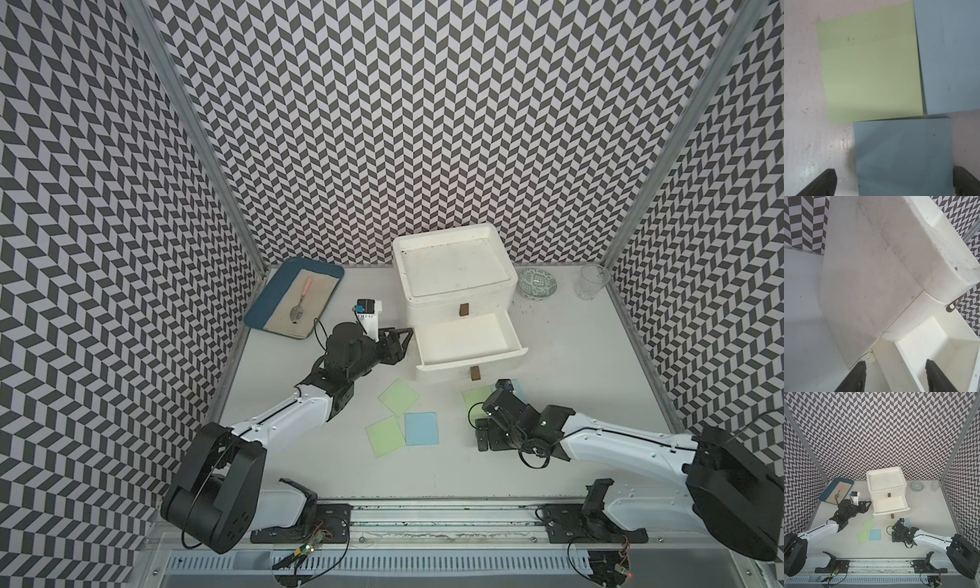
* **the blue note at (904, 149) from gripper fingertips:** 2.1 centimetres
